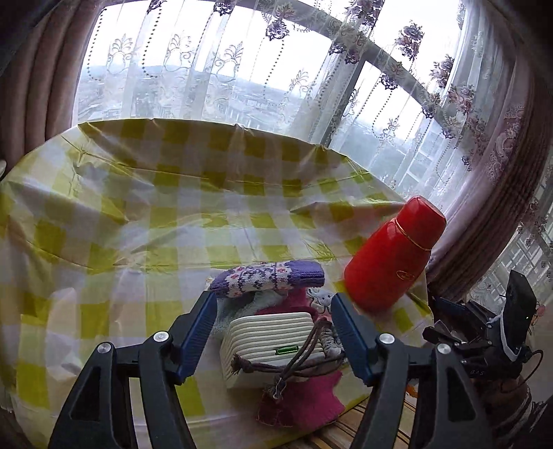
How much distance separates the camera from the checked tablecloth at (144,221)? (Unit: centimeters) Tell me briefly. Answer: Looks like 37.0 cm.
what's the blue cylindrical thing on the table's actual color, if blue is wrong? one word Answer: Red
What is the distance between the tall red flask at (390,255) and the surface at (325,242), measured point to point? (Unit: centimeters) Tell me briefly. Answer: About 20.6 cm, straight-line.
Tell me: the point at (244,306) or the surface at (268,216), which is nearer the camera? Tell me briefly. Answer: That would be the point at (244,306).
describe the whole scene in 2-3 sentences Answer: A table with a yellow and white checked cover stands by a big window with sheer, flower-patterned curtains. On it are a cream ridged box with a dark cable, a purple patterned knit item, some pink fabric and a red cylindrical object. Black gripper fingers reach in from the bottom, and another black robotic device is at the right.
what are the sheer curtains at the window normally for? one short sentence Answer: They soften daylight and give some privacy.
